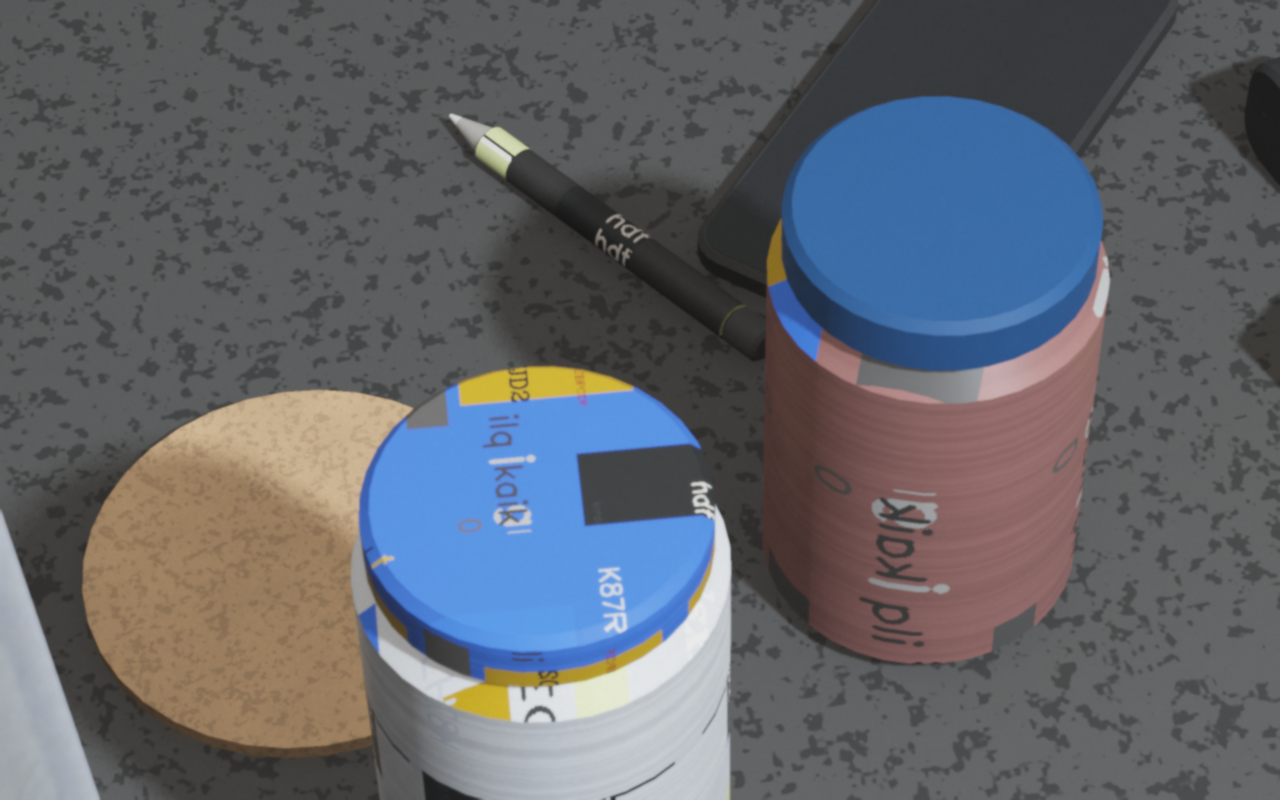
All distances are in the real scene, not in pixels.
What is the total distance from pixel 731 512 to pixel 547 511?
19.0 cm

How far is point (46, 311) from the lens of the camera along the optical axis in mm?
865

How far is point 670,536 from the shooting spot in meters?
0.633

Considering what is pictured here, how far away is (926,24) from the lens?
91.0cm

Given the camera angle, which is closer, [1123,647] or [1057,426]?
[1057,426]

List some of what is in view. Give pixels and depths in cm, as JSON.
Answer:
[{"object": "jar", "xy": [930, 377], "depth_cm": 71.7}]

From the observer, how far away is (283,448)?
0.832 meters

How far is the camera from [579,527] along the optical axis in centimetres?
63.5

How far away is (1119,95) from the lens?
898 millimetres

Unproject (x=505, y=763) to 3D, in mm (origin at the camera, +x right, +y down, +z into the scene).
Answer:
(-24, 66, 644)

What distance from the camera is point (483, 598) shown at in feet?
2.052

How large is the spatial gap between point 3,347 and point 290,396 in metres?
0.073

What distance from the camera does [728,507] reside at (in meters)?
0.825

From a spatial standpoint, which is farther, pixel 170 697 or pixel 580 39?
pixel 580 39

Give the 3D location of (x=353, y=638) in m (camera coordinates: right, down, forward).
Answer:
(-0.064, 0.053, 0.798)

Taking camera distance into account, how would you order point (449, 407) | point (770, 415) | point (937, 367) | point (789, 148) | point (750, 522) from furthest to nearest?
point (789, 148)
point (750, 522)
point (770, 415)
point (937, 367)
point (449, 407)

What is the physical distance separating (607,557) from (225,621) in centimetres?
19.3
